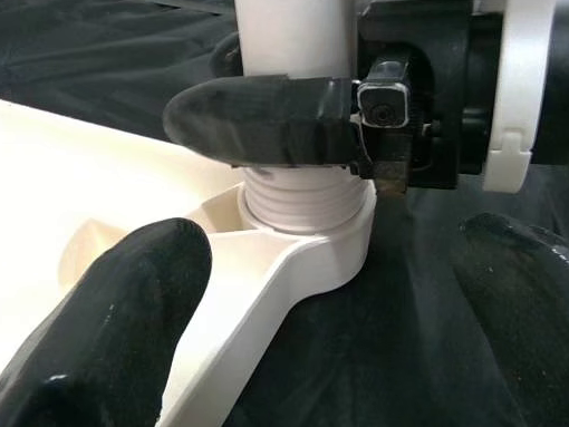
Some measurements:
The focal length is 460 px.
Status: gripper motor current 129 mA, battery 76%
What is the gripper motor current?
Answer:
The gripper motor current is 129 mA.
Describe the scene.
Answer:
Black robotic fingers are around an upright white piece whose lower end sits in a round holder on a larger white plastic part. Dark, wrinkled material covers the background. Another dark fingertip is in the foreground at the lower left.
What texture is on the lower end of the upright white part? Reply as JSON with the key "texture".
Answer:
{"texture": "ridged rings"}
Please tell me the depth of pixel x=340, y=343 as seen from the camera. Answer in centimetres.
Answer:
17.1
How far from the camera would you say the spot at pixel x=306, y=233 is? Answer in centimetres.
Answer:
17.5
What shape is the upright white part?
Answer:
The upright white part is cylindrical.
